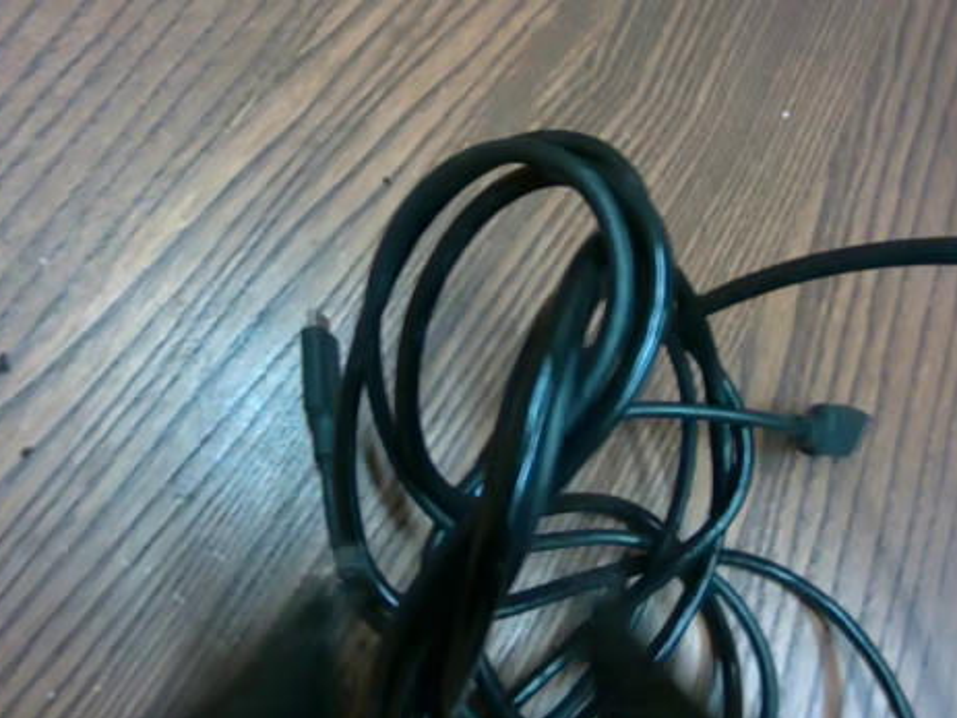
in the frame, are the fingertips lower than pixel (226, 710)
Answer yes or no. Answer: no
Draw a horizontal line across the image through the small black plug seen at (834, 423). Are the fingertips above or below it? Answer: below
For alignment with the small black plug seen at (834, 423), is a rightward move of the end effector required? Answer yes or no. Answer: yes
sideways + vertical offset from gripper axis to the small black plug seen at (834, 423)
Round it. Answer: right 11 centimetres, down 3 centimetres
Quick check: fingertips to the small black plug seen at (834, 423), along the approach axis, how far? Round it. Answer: approx. 10 centimetres
